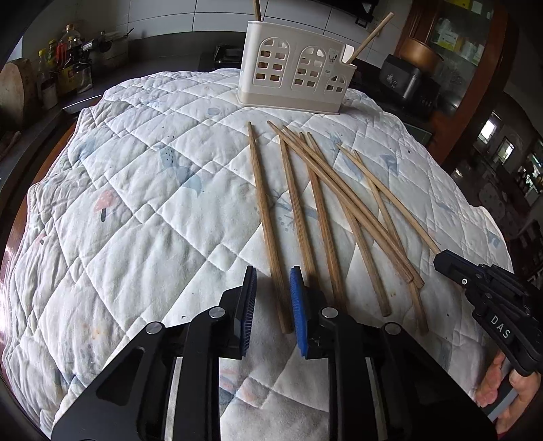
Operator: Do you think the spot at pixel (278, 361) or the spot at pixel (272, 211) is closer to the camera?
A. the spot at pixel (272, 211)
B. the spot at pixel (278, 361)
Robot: B. the spot at pixel (278, 361)
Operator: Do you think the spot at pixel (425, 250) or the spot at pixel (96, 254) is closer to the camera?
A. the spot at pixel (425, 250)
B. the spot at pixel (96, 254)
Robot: B. the spot at pixel (96, 254)
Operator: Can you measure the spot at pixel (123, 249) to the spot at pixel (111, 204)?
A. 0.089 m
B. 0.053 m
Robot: B. 0.053 m
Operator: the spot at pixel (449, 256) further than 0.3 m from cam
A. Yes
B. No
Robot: B. No
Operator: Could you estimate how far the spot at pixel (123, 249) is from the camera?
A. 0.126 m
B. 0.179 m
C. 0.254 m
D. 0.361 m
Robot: A. 0.126 m
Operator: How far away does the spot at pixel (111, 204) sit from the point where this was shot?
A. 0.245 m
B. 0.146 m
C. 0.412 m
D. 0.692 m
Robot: B. 0.146 m
